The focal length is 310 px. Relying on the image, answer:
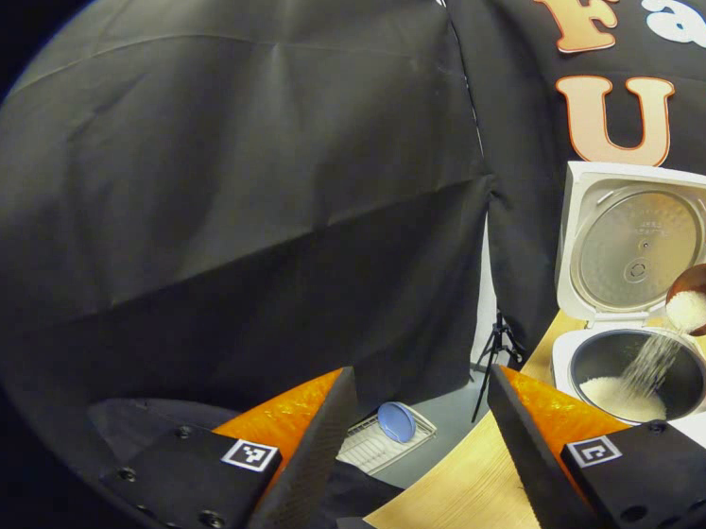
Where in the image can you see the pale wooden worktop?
(463, 503)

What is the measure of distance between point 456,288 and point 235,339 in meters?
0.778

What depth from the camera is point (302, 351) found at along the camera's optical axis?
57.6 cm

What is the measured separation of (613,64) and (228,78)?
3.052 feet

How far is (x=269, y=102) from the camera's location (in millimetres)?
418

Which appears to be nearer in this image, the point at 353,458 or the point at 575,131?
the point at 575,131

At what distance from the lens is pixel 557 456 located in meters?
0.059

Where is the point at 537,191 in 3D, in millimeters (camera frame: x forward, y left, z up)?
(815, -587, 271)

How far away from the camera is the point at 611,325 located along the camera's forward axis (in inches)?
13.06

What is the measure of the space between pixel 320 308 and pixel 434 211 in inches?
17.27

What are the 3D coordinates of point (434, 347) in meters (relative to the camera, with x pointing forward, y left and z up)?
(1.116, -0.308, -0.374)

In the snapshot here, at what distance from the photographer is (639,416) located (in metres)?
0.237

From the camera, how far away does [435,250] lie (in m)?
0.845

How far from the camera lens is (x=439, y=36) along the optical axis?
0.673 meters

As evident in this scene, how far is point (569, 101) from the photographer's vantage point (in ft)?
1.921

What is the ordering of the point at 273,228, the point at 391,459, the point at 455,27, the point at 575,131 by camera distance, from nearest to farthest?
1. the point at 273,228
2. the point at 575,131
3. the point at 455,27
4. the point at 391,459

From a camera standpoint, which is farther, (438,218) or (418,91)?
(438,218)

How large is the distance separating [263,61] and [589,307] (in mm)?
704
